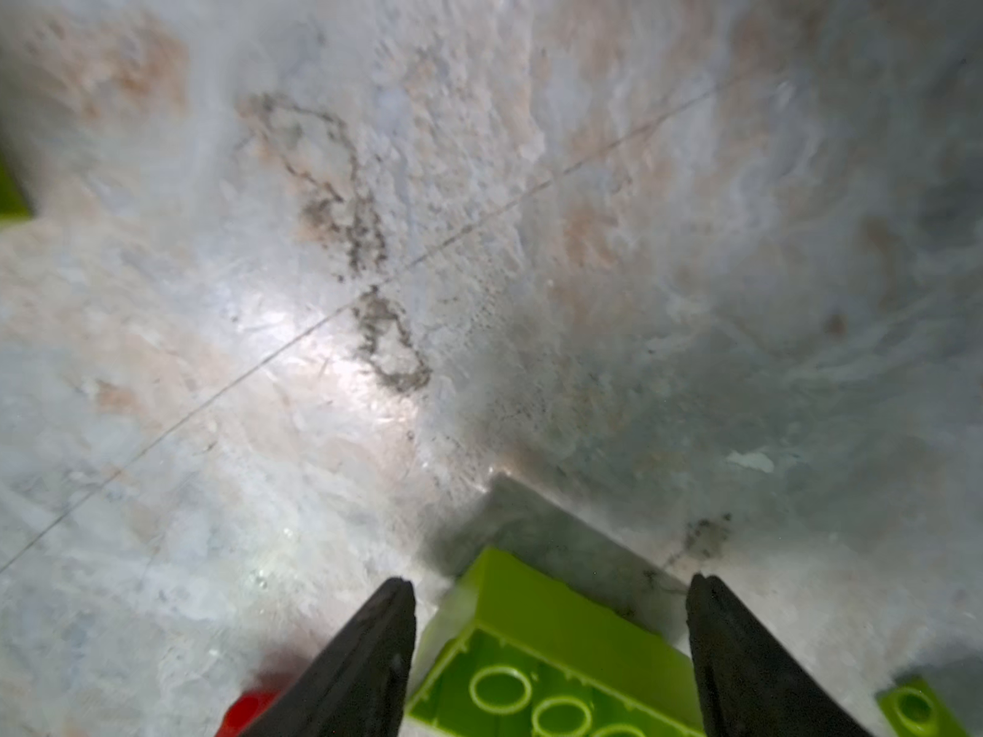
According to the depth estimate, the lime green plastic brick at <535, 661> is 8.9 cm from the camera.
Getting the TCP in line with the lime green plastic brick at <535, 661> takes 0.3 cm to the left and 0.5 cm down.
